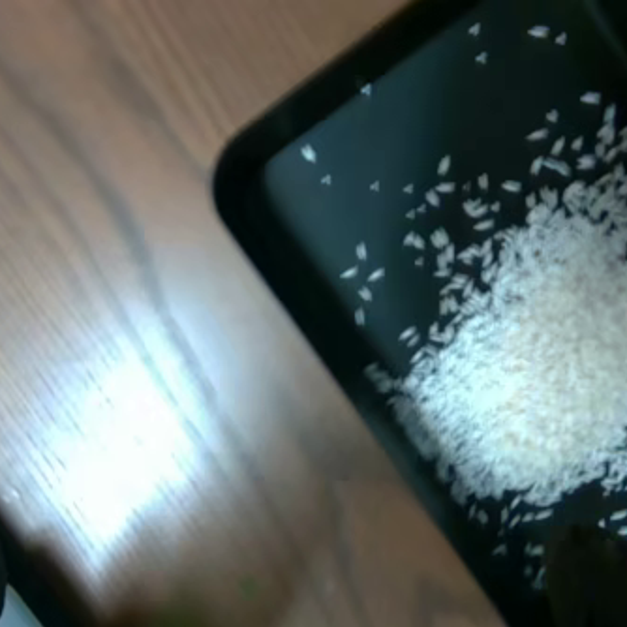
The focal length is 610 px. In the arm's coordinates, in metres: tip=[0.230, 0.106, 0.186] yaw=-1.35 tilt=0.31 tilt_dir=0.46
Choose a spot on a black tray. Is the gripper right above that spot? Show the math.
Black tray: pixel (455, 106)
Where the gripper would land: (298, 344)
Offset right in the picture ≈ 0.067 m
Offset up in the picture ≈ 0.108 m
Picture right, in the arm's axes = (cos(yaw), sin(yaw)) = (cos(-1.35), sin(-1.35)) = (0.219, -0.976)
Picture up, in the arm's axes = (-sin(yaw), cos(yaw)) = (0.976, 0.219)
Move = offset right · picture right + offset up · picture up = 0.067 · (0.219, -0.976) + 0.108 · (0.976, 0.219) = (0.120, -0.042) m
New position = tip + move = (0.230, 0.106) + (0.120, -0.042) = (0.350, 0.064) m
Distance to move = √(0.120² + (-0.042)²) = 0.127 m
Lined up (within 0.02 m)? 0.127 ≥ 0.02, so no
